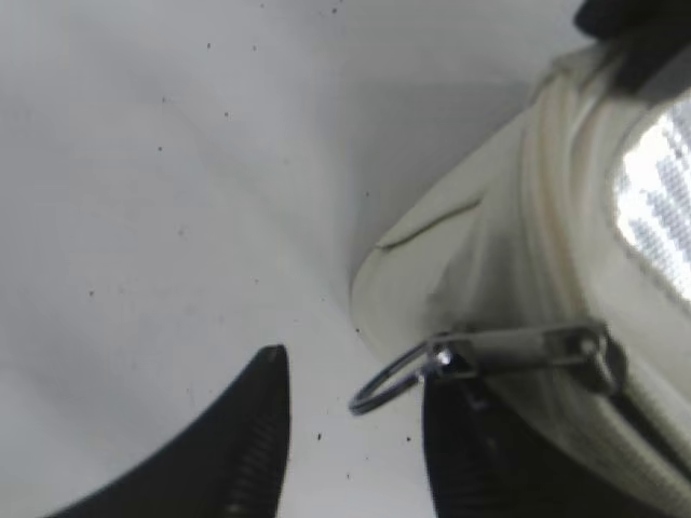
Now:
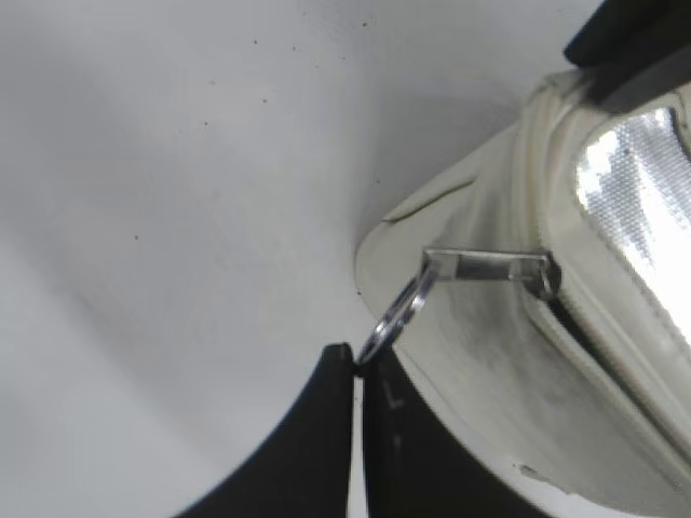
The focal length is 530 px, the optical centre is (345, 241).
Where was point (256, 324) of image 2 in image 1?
hidden
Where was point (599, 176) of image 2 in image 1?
[645, 194]
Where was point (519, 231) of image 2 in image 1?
[539, 289]
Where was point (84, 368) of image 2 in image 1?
[43, 463]
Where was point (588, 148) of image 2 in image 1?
[626, 156]
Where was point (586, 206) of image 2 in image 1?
[632, 240]
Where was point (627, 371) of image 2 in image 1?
out of view
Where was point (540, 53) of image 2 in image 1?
[543, 22]
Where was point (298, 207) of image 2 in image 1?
[277, 240]
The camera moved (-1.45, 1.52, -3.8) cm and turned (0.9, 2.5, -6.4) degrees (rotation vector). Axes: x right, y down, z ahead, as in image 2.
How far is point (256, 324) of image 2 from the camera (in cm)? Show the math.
In image 1: hidden, so can't triangulate
Estimated depth ≈ 23.7 cm
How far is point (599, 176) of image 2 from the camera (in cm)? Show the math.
In image 1: (645, 194)
Lens distortion: small
Without the rotation = (645, 194) rotated by (-0.9, -2.5, 6.4) degrees = (618, 235)
Parallax in y = 235 - 176 = 59 px
Pixels from centre = 235 - 241 = -6 px
Depth = (focal length · move down - pixels from centre · move ahead) / parallax = (530 · 1.52 - (-6) · (-3.8)) / 59 = (805.6 - 22.8) / 59 = 782.8 / 59 = 13.3 cm
